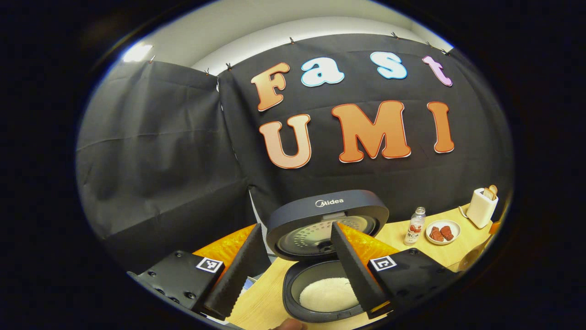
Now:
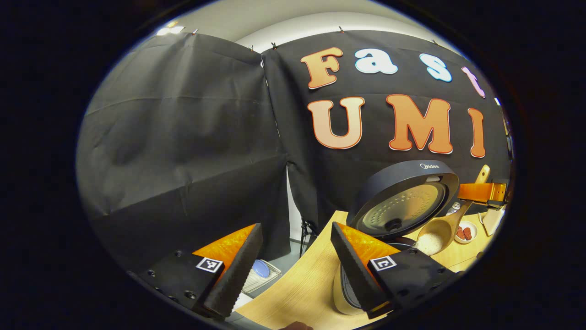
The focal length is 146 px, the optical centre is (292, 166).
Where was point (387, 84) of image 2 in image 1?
[333, 95]
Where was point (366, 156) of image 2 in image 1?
[319, 172]
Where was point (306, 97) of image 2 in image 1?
[257, 120]
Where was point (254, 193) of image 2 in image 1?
[219, 218]
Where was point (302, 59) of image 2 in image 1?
[252, 80]
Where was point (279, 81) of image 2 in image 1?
[233, 105]
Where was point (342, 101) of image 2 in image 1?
[289, 121]
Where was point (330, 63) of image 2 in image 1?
[277, 80]
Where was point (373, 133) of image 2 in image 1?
[323, 149]
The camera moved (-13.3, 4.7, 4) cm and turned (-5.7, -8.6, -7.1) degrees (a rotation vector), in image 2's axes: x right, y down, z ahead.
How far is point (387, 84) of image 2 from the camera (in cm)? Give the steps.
Match in image 1: (333, 95)
Lens distortion: too large to triangulate
Estimated depth ≈ 51.2 cm
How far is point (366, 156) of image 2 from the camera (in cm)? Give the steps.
Match in image 1: (319, 172)
Lens distortion: too large to triangulate
Estimated depth ≈ 70.4 cm
